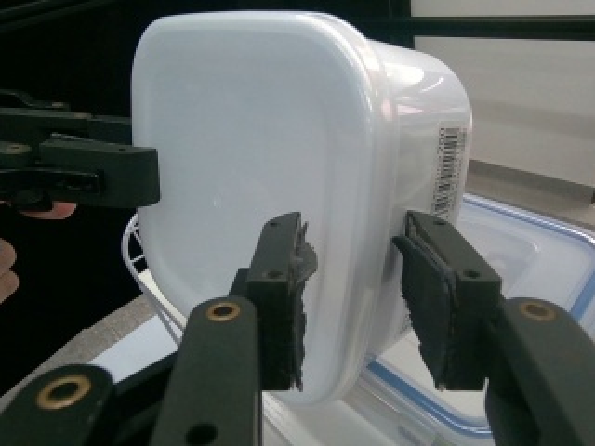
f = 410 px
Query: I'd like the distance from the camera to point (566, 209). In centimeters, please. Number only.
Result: 143.6
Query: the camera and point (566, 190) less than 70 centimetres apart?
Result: No.
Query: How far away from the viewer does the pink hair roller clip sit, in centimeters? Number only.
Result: Not in this picture.
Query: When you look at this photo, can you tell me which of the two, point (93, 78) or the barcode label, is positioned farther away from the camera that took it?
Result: point (93, 78)
